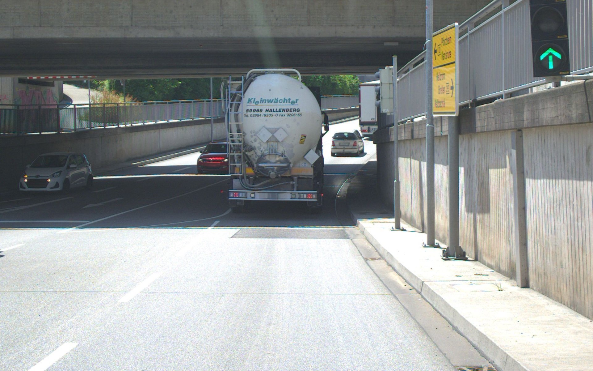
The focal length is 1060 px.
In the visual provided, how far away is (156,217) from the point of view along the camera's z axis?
91.7 ft

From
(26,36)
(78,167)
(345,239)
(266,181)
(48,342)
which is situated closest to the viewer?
(48,342)

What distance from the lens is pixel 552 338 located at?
8.81 m

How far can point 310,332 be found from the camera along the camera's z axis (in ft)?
33.3

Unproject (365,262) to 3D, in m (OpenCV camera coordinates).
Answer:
(1.16, 1.31, 17.32)

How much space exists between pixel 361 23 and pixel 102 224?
988 centimetres

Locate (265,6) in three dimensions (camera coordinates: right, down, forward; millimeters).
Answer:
(-833, -4944, 30062)

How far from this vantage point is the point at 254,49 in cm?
3561

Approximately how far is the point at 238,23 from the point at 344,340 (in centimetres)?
2122

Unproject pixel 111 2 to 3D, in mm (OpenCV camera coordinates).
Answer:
(-5071, -4934, 29355)

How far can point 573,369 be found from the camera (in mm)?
7469

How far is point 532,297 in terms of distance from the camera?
11.3 metres

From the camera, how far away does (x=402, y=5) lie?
30681 millimetres

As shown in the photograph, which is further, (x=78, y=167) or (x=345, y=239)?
(x=78, y=167)

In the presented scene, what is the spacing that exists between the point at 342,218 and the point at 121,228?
6046mm

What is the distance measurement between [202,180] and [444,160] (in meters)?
27.4

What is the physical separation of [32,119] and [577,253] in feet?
120

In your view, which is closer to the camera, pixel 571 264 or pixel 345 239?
pixel 571 264

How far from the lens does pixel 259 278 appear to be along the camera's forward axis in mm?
14951

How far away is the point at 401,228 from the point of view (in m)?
22.1

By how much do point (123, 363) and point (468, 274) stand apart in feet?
21.1

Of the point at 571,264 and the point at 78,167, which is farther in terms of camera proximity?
the point at 78,167

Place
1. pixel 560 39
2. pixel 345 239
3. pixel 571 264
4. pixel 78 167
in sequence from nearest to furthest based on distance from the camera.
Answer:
pixel 560 39, pixel 571 264, pixel 345 239, pixel 78 167
